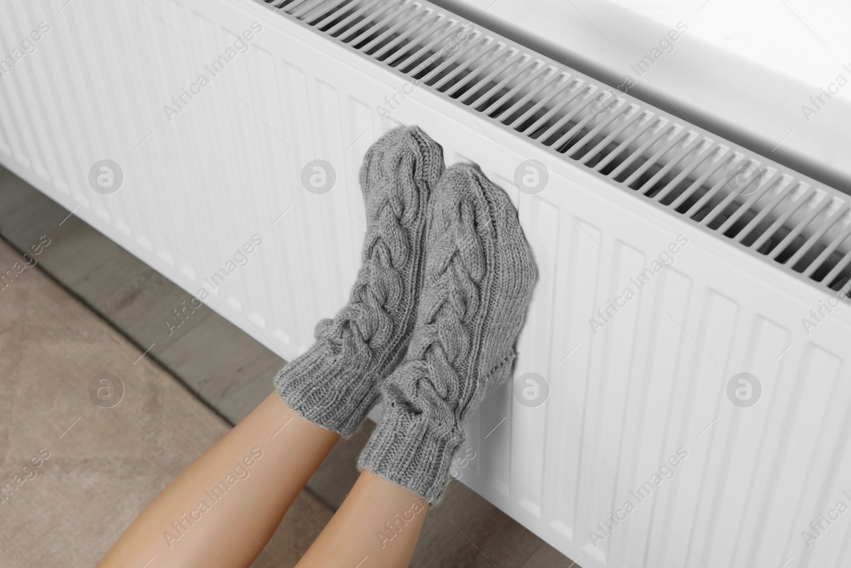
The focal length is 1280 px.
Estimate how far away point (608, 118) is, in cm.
108.1
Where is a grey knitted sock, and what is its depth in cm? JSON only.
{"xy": [455, 332], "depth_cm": 115.9}
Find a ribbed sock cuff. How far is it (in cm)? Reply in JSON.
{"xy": [411, 453], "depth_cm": 114.6}
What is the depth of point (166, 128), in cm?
139.5
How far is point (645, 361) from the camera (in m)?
1.092
